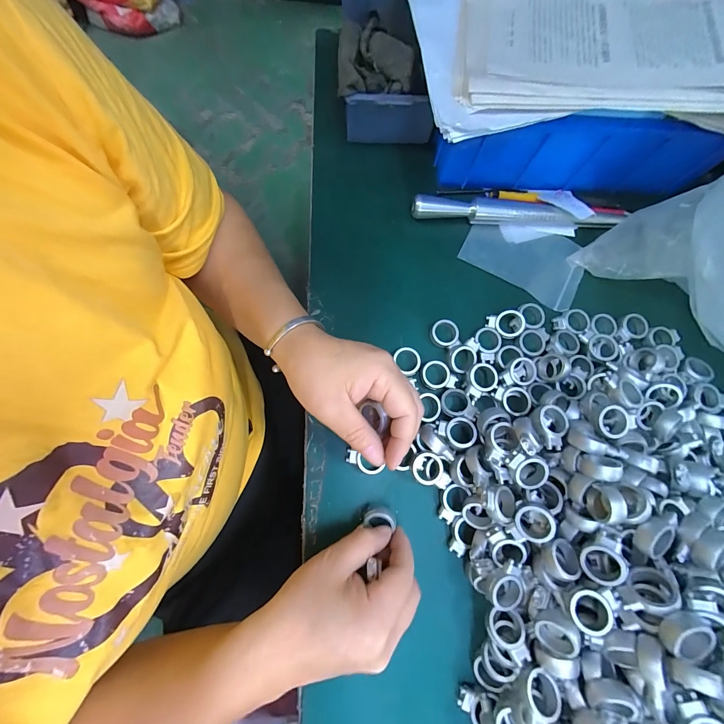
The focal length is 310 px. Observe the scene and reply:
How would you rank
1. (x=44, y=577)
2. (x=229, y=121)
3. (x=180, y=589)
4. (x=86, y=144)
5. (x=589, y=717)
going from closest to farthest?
(x=86, y=144)
(x=44, y=577)
(x=589, y=717)
(x=180, y=589)
(x=229, y=121)

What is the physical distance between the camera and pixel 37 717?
15.0 cm

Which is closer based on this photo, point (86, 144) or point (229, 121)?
point (86, 144)

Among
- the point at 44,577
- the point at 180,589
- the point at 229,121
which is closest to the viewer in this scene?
the point at 44,577

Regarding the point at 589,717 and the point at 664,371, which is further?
the point at 664,371

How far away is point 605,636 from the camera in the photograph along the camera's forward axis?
0.676 feet

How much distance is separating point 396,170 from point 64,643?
44.1 cm

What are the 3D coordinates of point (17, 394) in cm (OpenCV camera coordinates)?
(-14.5, 1.4, 13.2)

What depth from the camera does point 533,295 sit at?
316mm

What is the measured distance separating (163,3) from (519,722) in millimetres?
2677

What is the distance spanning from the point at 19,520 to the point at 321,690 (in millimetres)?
246

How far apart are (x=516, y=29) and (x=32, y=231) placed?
1.152ft

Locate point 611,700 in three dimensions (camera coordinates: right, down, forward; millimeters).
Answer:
(153, 208, 193)

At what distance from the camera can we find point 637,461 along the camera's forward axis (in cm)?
23.1

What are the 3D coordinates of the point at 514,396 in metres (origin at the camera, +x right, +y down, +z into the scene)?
(0.139, 0.032, 0.287)

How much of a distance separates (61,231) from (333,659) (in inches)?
10.20

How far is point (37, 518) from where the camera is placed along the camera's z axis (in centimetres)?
15.2

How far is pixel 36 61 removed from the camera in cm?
11.1

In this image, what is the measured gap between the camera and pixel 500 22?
0.253 metres

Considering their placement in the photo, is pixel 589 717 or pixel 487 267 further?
pixel 487 267

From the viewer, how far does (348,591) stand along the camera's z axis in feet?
0.657

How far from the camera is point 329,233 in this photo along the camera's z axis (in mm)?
327

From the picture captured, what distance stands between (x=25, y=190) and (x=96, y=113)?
4.4 cm
